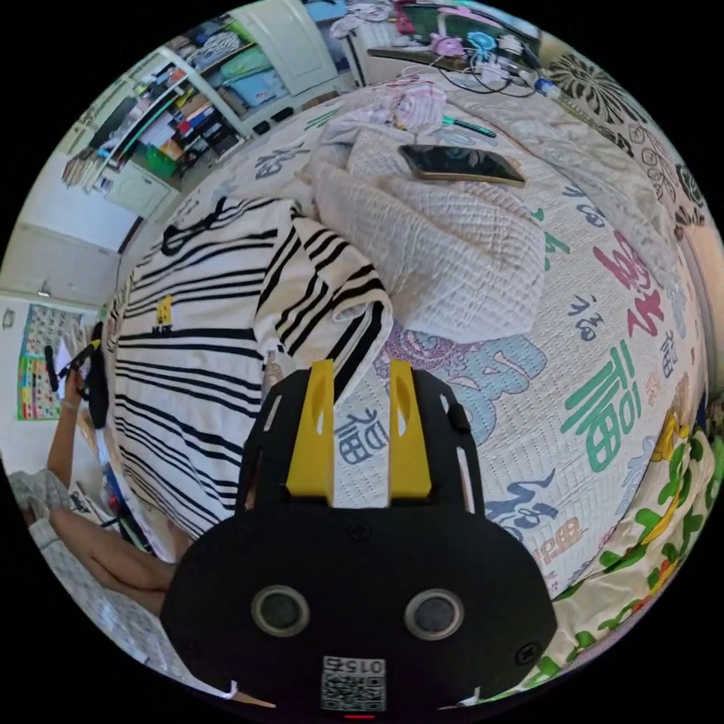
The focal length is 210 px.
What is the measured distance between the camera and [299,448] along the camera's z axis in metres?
0.070

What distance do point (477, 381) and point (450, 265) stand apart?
3.88 inches

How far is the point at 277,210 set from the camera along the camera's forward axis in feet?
0.675

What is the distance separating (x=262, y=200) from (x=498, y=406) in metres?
0.367

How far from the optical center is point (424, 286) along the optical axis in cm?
13.9

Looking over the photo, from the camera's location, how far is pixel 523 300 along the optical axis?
0.418 feet

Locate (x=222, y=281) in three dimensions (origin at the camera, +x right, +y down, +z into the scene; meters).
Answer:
(-0.175, -0.107, 0.218)

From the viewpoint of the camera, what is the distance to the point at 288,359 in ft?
0.652

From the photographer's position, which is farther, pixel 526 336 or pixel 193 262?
pixel 193 262

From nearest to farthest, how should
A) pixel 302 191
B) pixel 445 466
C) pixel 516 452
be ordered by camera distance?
1. pixel 445 466
2. pixel 516 452
3. pixel 302 191

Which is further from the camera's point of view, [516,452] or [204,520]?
[204,520]

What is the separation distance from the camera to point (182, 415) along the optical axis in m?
0.222

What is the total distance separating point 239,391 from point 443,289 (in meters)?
0.215

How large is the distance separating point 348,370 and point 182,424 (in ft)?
0.822

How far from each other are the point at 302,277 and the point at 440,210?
0.143 meters

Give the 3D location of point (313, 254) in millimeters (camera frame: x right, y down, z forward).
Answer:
(-49, -110, 186)

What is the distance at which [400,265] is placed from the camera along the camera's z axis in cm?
14.8

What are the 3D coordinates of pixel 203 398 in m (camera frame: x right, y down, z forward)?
(-0.195, 0.037, 0.214)

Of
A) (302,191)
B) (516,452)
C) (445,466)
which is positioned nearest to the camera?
(445,466)

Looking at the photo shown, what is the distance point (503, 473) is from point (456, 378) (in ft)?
0.336

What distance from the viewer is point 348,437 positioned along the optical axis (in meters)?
0.182

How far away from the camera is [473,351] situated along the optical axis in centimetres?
17.1
